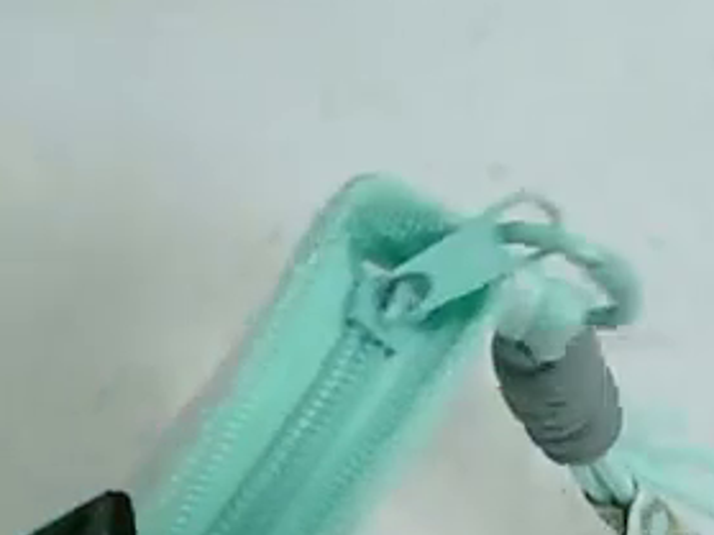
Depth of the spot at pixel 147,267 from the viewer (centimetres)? The spot at pixel 147,267 sits about 37.4 centimetres away.
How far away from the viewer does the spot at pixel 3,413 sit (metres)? Roughly 0.365 metres.
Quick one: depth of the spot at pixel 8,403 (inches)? The spot at pixel 8,403 sits about 14.4 inches away.
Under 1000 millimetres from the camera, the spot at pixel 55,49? Yep
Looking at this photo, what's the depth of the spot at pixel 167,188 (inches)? It's 15.0 inches away.
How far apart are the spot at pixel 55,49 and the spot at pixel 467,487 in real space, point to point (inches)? Close to 8.3 inches.
